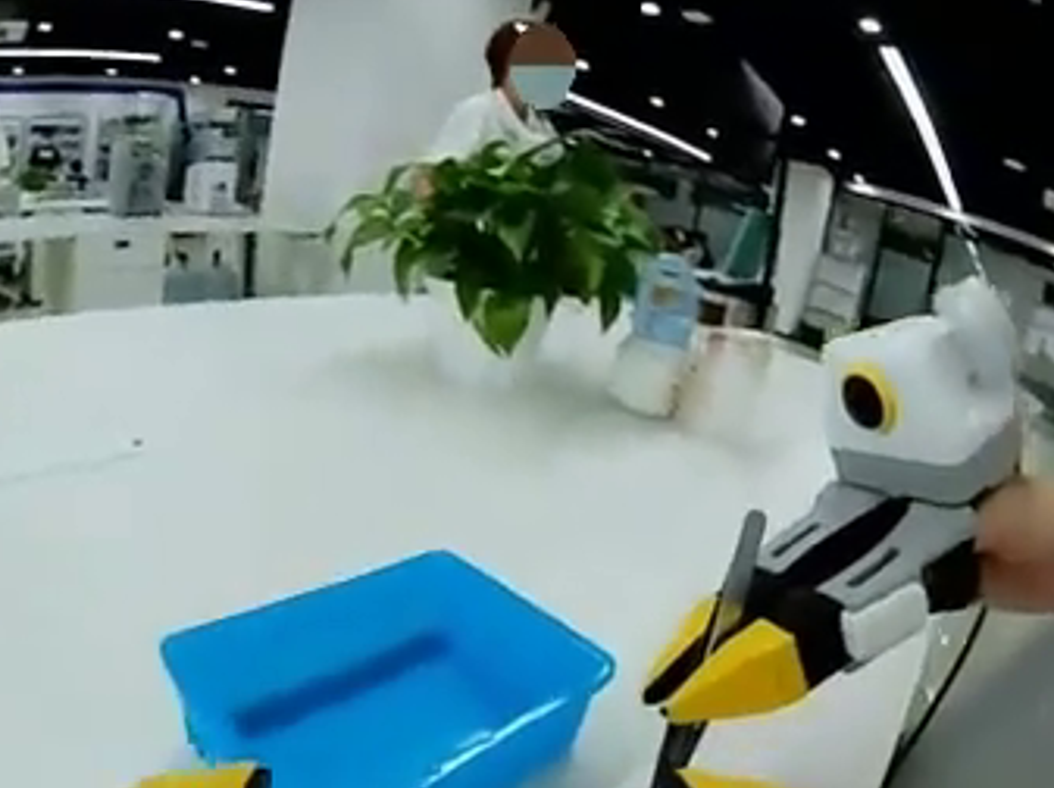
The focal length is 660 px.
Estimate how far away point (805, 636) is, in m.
0.19
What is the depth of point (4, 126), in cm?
395.1
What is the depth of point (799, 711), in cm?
33.6
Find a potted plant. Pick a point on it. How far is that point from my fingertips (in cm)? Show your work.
Where the fingertips would meet: at (496, 761), depth ≈ 11.6 cm
Potted plant: at (498, 229), depth ≈ 68.0 cm
Forward = object depth − fingertip depth = 68.0 − 11.6 = 56.4 cm
Right of the fingertips ≈ 1.9 cm
Down from the fingertips ≈ -30.0 cm
Straight-line distance = √(forward² + right² + down²) = √(56.4² + 1.9² + (-30.0)²) = 63.9 cm
